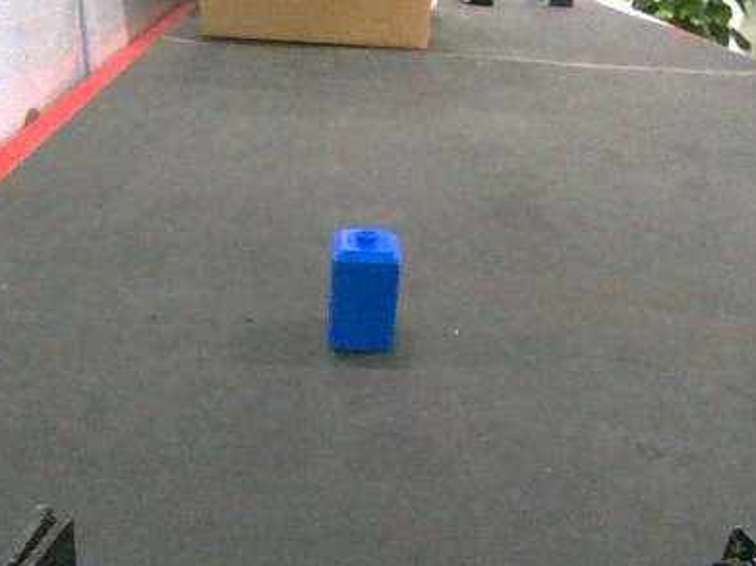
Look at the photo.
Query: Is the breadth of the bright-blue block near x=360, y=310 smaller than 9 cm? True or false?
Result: True.
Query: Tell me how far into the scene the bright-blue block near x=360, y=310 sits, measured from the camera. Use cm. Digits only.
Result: 53.2
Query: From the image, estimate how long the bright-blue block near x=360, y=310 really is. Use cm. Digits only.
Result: 8.3
